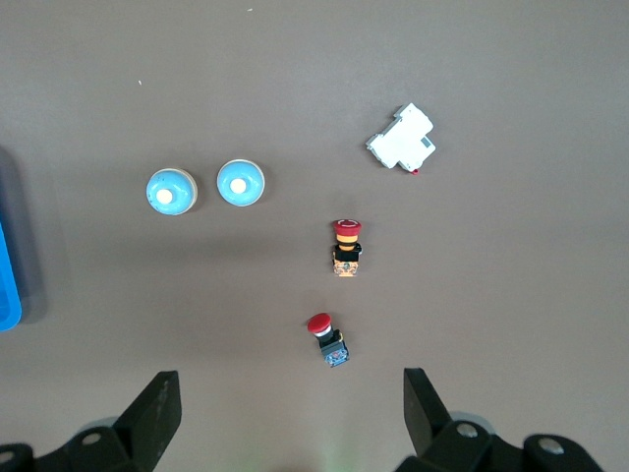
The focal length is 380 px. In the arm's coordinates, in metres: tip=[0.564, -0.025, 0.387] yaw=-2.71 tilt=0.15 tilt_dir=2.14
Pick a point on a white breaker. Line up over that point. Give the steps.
White breaker: pixel (402, 138)
Where the gripper would land: (300, 206)
Gap right in the picture ≈ 0.133 m
Gap up in the picture ≈ 0.094 m
Picture right, in the arm's axes = (cos(yaw), sin(yaw)) = (cos(-2.71), sin(-2.71)) = (-0.908, -0.418)
Picture up, in the arm's axes = (-sin(yaw), cos(yaw)) = (0.418, -0.908)
Move = gap right * picture right + gap up * picture up = 0.133 * (-0.908, -0.418) + 0.094 * (0.418, -0.908) = (-0.081, -0.141) m
New position = tip + move = (0.564, -0.025) + (-0.081, -0.141) = (0.483, -0.166) m
Distance to move = sqrt((-0.081)^2 + (-0.141)^2) = 0.163 m
Already lined up (within 0.02 m)? 0.163 >= 0.02, so no
